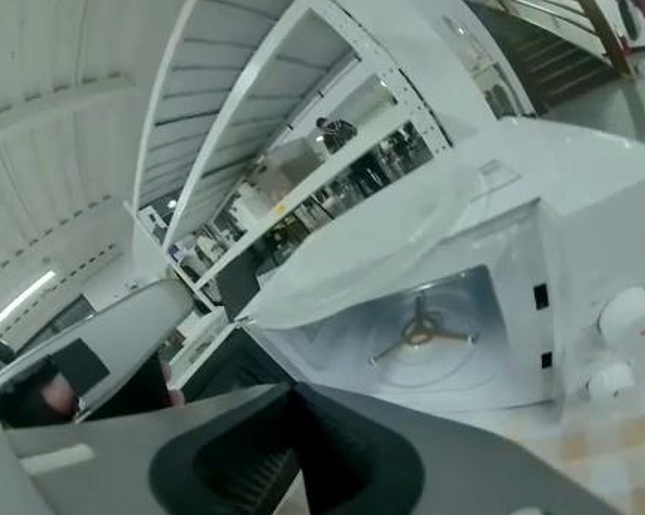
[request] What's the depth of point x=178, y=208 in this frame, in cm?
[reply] Close to 117.1 cm.
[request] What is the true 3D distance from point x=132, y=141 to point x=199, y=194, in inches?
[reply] Looks like 67.7 in.
